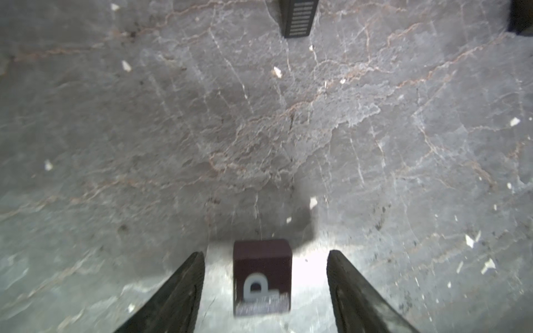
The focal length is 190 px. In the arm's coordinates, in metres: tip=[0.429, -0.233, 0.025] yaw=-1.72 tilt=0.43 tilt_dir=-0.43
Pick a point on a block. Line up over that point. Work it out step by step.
Block: at (261, 258)
Spot straight below the gripper: (266, 264)
Offset right in the image ≈ -0.003 m
Offset up in the image ≈ 0.006 m
Image right, in the arm's axes = (cos(yaw), sin(yaw)) = (cos(-1.72), sin(-1.72)) = (-0.149, -0.989)
Image up, in the arm's axes = (-sin(yaw), cos(yaw)) = (0.989, -0.149)
Move = offset right × image right + offset up × image up = -0.003 × (-0.149, -0.989) + 0.006 × (0.989, -0.149) = (0.006, 0.002) m
Goal = tip + move = (0.429, -0.233) + (0.006, 0.002) = (0.435, -0.231) m
Distance to move = √(0.006² + 0.002²) = 0.006 m
Lined up before the move (within 0.02 m)? 0.006 < 0.02, so yes
